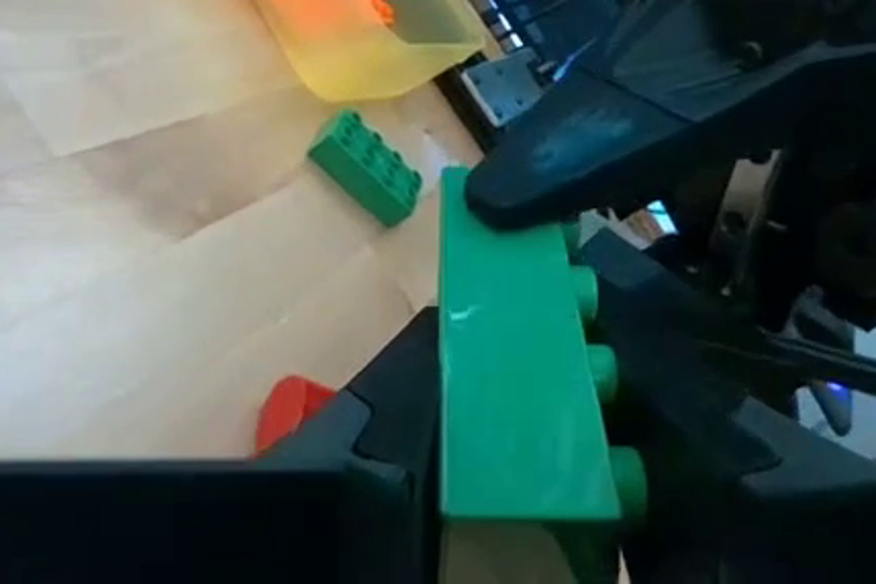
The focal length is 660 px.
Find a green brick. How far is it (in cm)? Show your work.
Location: (350, 152)
Endpoints: (324, 126), (412, 209)
Span in the image = sqrt((412 - 324)^2 + (209 - 126)^2) = 121 px
True span: about 6.5 cm
Depth = focal length * true span / span in the image = 660 * 6.5 / 121 = 35.5 cm
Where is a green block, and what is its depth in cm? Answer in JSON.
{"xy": [523, 440], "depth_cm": 7.5}
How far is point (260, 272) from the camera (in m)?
0.288
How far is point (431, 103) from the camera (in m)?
0.491
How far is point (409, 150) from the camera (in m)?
0.433
